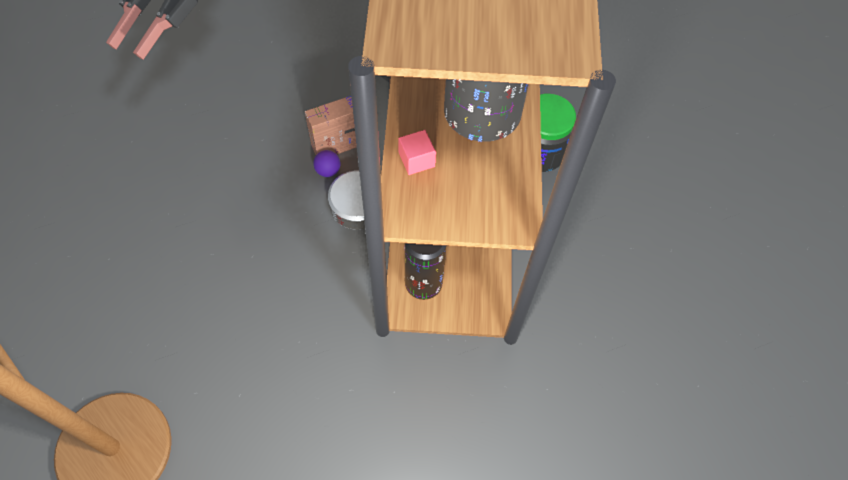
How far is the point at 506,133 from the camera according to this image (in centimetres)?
82.0

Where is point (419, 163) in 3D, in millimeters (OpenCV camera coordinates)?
(-5, -82, 793)

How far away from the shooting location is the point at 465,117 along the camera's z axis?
0.79 meters

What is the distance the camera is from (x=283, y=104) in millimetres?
1187

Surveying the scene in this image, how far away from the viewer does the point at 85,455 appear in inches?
35.96

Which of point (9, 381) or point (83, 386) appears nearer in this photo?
point (9, 381)

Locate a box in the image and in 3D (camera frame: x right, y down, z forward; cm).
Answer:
(332,126), at (-13.3, -16.6, 108.0)

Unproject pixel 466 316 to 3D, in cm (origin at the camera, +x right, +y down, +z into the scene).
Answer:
(5.8, 10.5, 101.5)

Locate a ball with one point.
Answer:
(326, 163)

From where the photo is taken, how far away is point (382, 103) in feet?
3.91

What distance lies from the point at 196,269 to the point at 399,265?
11.33 inches

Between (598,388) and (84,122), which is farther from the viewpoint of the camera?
(84,122)

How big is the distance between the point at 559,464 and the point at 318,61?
0.74 m

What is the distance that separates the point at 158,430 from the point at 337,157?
45.1 centimetres

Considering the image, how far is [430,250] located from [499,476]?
0.30 m

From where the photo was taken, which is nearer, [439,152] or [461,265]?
[439,152]

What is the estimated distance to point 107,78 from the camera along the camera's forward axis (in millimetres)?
1204

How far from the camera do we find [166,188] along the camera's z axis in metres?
1.11

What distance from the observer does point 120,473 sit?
904 millimetres
